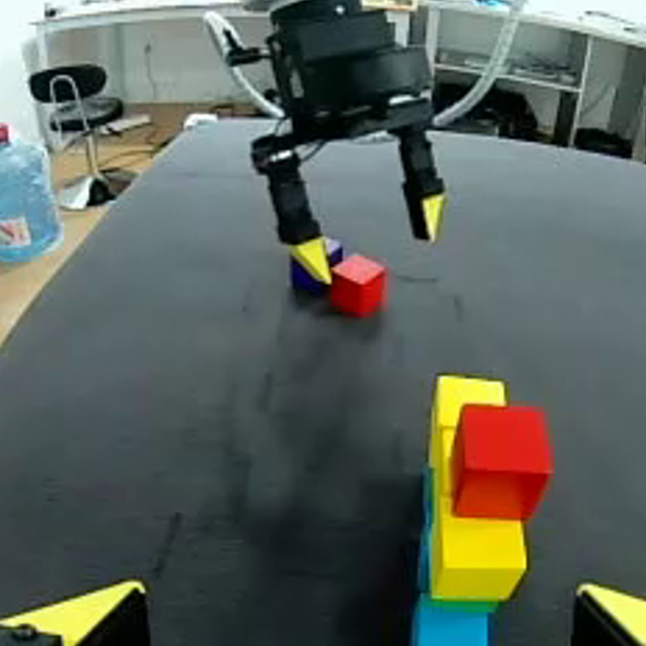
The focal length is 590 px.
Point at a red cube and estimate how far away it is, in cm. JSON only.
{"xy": [502, 463], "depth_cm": 19.4}
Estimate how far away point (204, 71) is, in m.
3.01
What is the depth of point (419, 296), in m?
0.46
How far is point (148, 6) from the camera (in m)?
2.09
